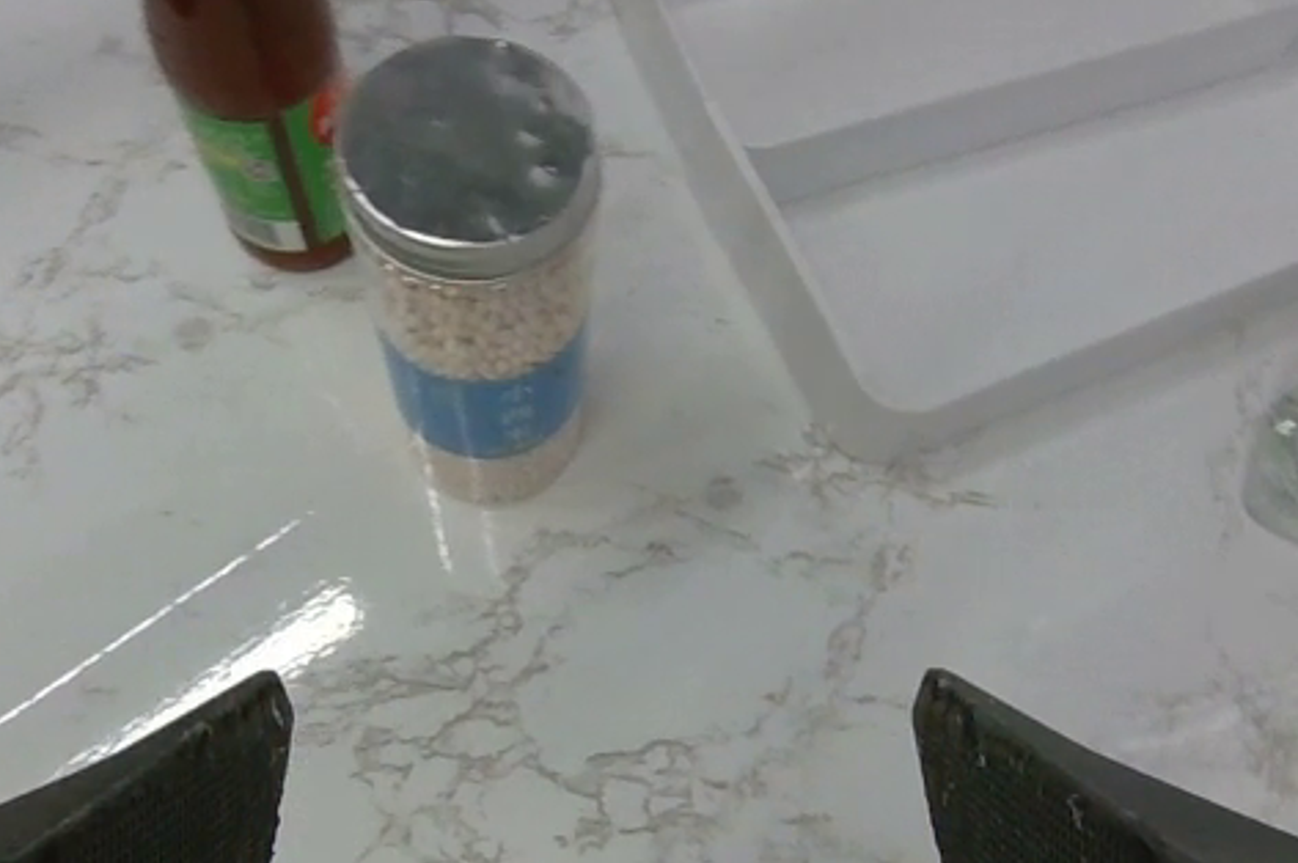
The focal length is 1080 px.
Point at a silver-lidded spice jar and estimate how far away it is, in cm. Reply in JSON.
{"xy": [466, 144], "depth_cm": 23.1}
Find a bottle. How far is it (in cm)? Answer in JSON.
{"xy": [240, 20], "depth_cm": 28.3}
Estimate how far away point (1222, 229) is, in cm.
41.6
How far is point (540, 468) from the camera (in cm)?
34.7
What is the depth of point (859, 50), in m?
0.430
